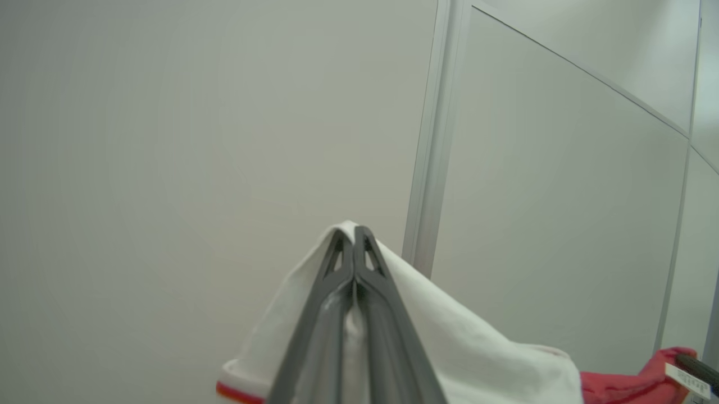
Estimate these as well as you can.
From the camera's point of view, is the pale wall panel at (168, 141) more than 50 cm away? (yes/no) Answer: No.
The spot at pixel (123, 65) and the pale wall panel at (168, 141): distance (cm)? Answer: 8.2 cm.
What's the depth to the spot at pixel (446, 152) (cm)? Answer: 43.0 cm.
